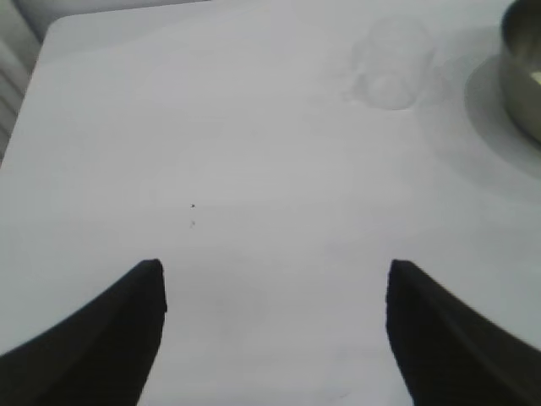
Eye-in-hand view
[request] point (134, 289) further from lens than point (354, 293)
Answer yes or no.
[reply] no
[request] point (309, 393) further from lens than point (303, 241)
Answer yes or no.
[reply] no
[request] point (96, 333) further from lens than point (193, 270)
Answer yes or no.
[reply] no
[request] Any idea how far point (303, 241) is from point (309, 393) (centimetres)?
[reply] approximately 12.5cm
